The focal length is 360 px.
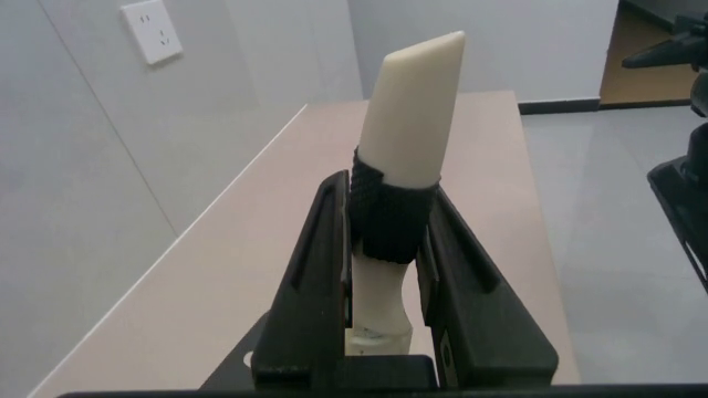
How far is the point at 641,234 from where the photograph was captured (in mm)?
1683

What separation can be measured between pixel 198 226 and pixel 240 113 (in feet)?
0.915

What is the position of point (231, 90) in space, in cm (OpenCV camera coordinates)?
(-26.8, -24.7, 78.3)

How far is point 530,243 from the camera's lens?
20.77 inches

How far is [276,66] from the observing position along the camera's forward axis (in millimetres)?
961

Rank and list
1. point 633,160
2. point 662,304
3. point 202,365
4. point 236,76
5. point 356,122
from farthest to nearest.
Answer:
point 633,160, point 662,304, point 356,122, point 236,76, point 202,365

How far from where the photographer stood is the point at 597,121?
2.697 m

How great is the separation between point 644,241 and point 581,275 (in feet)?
1.368

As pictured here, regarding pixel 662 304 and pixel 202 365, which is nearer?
pixel 202 365

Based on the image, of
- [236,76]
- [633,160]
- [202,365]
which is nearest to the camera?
[202,365]

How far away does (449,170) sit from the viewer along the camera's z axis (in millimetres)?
726

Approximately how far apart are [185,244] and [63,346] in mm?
236

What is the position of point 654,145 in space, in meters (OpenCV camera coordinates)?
(1.966, -0.380, 2.341)

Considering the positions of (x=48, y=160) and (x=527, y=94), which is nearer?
(x=48, y=160)

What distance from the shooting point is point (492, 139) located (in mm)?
810

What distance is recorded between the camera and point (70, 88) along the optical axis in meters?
0.462

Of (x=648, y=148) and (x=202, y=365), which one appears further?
(x=648, y=148)

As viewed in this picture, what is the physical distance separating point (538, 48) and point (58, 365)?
2.820 metres

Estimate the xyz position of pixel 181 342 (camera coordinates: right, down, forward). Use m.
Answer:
(-0.229, 0.185, 0.475)

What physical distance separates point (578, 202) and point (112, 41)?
2098mm

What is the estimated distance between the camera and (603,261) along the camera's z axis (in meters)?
1.573

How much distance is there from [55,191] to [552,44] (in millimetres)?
2781

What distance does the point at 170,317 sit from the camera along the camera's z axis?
51.6 centimetres
